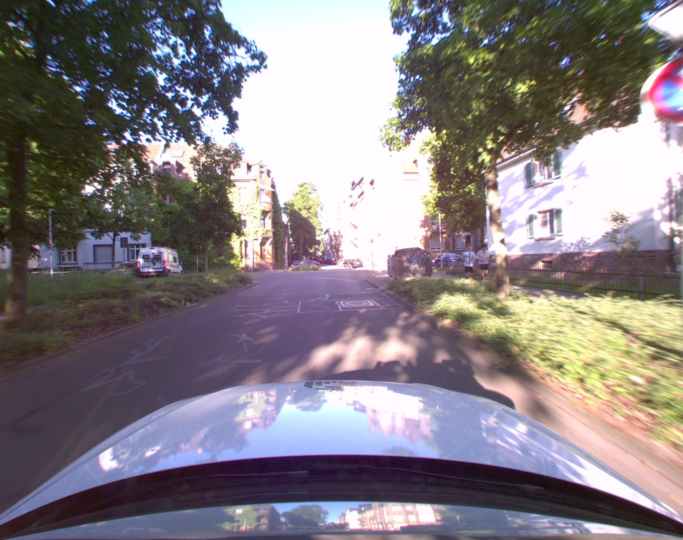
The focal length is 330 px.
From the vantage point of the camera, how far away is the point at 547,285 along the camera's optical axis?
1224 centimetres

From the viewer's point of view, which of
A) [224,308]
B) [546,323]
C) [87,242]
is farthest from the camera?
[87,242]

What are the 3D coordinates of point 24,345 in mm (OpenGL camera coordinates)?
(-5161, -1215, -5087)

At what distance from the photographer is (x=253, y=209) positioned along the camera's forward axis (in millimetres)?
39967

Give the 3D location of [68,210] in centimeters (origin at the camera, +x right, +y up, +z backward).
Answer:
(-694, 150, -786)

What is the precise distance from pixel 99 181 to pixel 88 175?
59.3 inches

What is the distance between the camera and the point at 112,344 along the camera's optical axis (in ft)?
20.6

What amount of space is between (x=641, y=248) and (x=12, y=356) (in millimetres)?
18399

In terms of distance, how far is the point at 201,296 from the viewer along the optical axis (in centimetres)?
1231

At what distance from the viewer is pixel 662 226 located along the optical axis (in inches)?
490

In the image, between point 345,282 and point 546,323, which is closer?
point 546,323

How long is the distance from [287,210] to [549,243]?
59031 millimetres

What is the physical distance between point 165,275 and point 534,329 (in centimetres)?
2467

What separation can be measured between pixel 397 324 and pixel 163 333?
5.21 meters

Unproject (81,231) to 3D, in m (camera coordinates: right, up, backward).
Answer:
(-19.54, 2.87, -23.30)

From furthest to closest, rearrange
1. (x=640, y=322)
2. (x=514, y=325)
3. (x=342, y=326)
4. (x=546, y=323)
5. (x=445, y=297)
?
(x=445, y=297) → (x=342, y=326) → (x=514, y=325) → (x=546, y=323) → (x=640, y=322)

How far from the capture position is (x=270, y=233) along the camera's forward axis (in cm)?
4119

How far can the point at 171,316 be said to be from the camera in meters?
9.34

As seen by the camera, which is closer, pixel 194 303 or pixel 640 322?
pixel 640 322

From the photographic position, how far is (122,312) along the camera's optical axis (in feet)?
25.2

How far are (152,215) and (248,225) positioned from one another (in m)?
12.5

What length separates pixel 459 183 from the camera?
1064 centimetres

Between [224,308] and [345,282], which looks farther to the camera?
[345,282]
